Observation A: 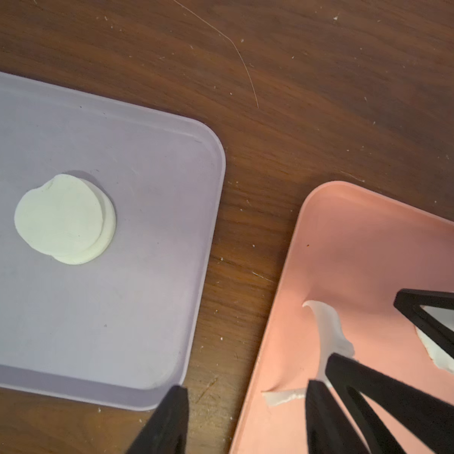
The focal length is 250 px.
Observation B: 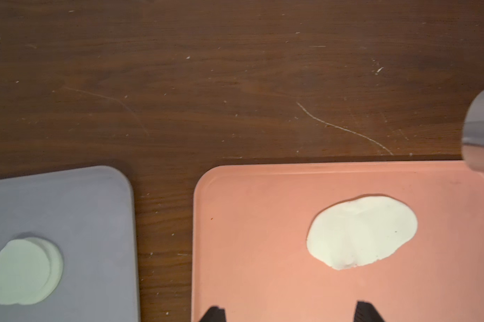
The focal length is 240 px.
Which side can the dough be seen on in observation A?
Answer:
left
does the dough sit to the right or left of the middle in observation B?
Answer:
right
